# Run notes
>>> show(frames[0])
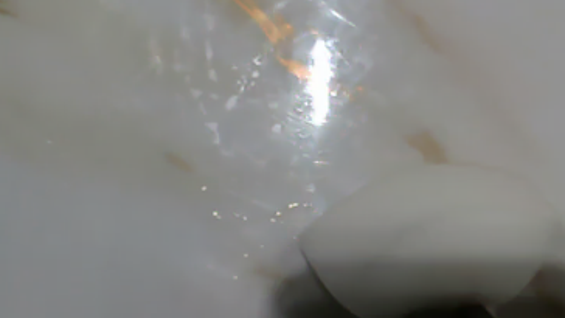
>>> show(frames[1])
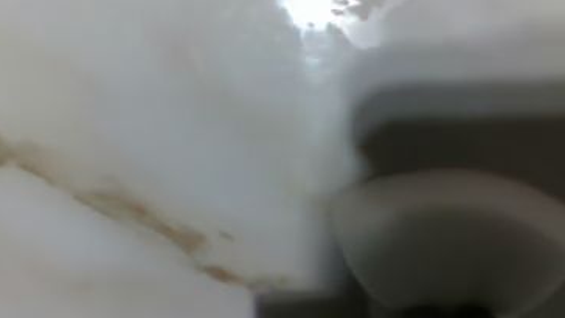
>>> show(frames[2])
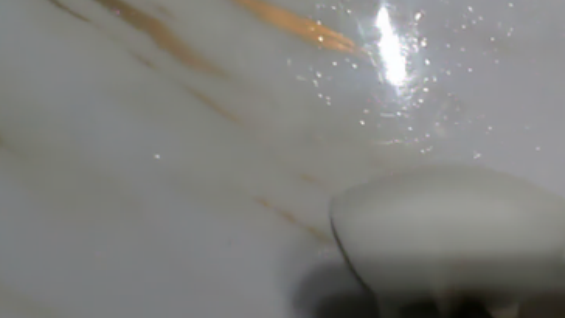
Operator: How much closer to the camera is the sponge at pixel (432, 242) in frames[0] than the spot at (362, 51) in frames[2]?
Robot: 1.4 inches
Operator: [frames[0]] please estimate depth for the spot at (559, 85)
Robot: 8.4 inches
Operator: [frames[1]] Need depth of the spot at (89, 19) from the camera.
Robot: 8.4 inches
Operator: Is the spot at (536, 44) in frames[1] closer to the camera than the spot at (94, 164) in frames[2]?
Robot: yes
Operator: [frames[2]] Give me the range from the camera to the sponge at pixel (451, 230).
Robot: 8.1 inches
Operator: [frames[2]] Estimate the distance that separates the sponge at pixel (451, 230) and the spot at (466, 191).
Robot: 0.5 inches
